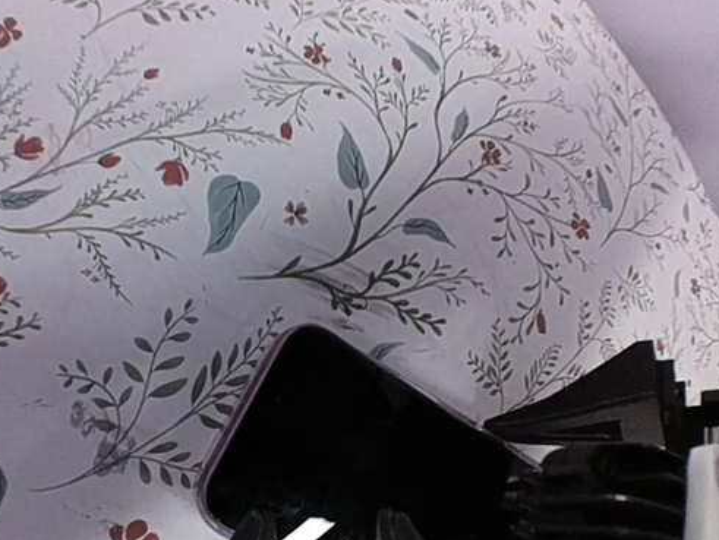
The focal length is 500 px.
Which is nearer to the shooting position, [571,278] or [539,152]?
[571,278]

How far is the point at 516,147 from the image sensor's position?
273 millimetres

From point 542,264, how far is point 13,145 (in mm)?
248

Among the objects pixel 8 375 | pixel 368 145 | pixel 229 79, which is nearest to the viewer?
pixel 8 375

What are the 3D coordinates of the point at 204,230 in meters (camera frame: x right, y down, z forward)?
(-0.055, -0.014, 0.171)

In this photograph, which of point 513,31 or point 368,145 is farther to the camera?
point 513,31

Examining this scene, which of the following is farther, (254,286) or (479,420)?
(479,420)

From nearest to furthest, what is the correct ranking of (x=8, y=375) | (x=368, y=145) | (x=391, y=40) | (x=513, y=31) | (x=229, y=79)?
(x=8, y=375), (x=229, y=79), (x=368, y=145), (x=391, y=40), (x=513, y=31)

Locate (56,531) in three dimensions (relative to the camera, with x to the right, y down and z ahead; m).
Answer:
(-0.091, 0.080, 0.117)

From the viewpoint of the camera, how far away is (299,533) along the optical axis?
0.141 metres

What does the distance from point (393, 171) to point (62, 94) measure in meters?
0.144

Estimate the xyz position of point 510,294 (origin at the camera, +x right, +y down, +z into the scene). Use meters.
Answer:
(0.073, 0.012, 0.233)

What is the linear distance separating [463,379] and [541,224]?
106mm

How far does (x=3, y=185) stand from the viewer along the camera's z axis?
0.139 m

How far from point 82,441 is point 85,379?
0.064 ft

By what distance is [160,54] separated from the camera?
0.183m

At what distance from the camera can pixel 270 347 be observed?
6.67 inches

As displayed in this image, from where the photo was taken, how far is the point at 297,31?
0.222 m

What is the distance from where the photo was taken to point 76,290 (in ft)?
0.470

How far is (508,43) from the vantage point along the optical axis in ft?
1.022

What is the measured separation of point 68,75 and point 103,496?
0.154m

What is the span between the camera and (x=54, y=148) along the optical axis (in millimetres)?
152

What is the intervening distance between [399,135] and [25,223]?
16.5cm
